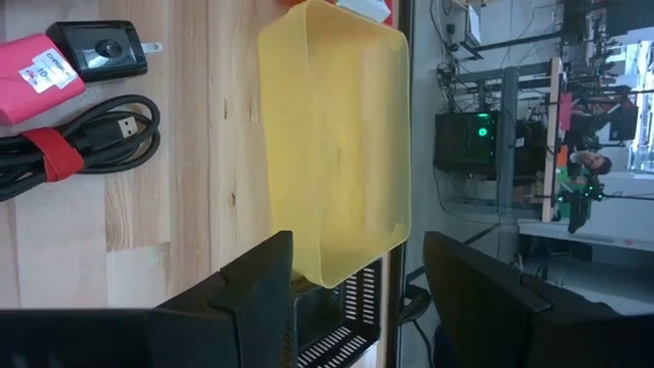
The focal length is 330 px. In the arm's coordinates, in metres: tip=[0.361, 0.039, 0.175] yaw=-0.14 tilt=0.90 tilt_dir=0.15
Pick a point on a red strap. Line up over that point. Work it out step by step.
Red strap: at (62, 158)
Spot straight below the gripper: (133, 188)
Error right in the picture ≈ -0.044 m
Error up in the picture ≈ 0.023 m
Picture right, in the arm's axes = (cos(yaw), sin(yaw)) = (cos(-0.14), sin(-0.14)) = (0.990, -0.140)
Picture up, in the arm's axes = (-sin(yaw), cos(yaw)) = (0.140, 0.990)
Move = error right * picture right + error up * picture up = -0.044 * (0.990, -0.140) + 0.023 * (0.140, 0.990) = (-0.040, 0.029) m
New position = tip + move = (0.361, 0.039) + (-0.040, 0.029) = (0.321, 0.068) m
Length of the move = sqrt((-0.040)^2 + 0.029^2) = 0.049 m
Lined up before moving (within 0.02 m)? 0.049 >= 0.02, so no
